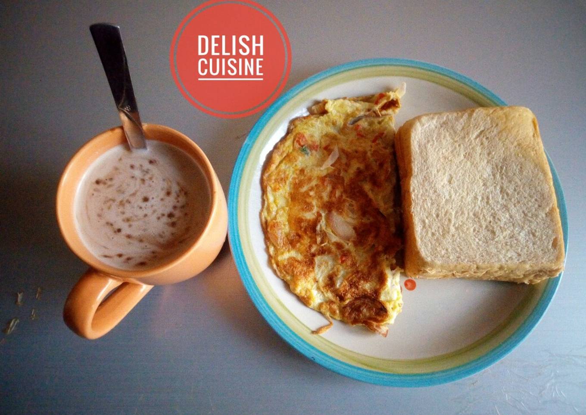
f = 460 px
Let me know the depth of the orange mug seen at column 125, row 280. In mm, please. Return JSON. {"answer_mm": 271}
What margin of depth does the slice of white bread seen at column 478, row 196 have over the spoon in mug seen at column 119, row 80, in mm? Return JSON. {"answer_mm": 73}
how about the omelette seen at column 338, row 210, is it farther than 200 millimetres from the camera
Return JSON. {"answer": true}
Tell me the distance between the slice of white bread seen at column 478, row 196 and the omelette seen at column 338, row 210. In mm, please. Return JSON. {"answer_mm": 103}
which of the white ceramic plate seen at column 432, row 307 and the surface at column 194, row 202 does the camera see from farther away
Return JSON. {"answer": "white ceramic plate seen at column 432, row 307"}
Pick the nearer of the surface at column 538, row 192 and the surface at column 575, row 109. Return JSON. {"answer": "surface at column 538, row 192"}
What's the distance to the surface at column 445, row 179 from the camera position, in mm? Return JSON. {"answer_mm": 344}
